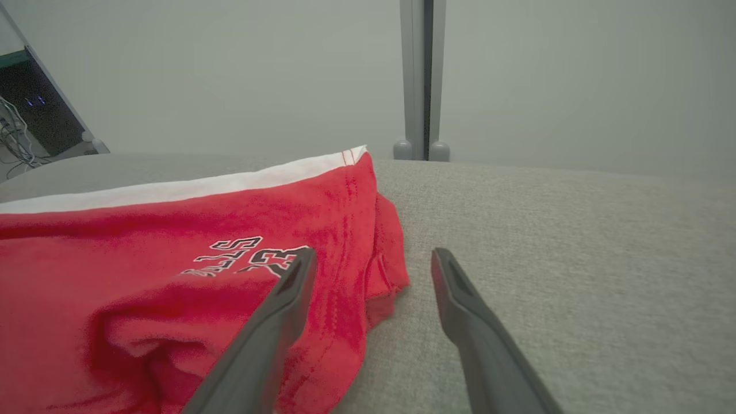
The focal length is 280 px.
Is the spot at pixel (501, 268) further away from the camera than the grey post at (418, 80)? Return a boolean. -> false
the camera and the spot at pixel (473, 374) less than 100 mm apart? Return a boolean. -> true
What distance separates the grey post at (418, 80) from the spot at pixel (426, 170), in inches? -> 13.2 in
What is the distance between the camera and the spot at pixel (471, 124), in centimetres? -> 50.9 cm
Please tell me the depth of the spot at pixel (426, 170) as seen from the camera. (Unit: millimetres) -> 239 mm
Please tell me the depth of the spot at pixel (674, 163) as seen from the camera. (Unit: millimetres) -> 444 mm
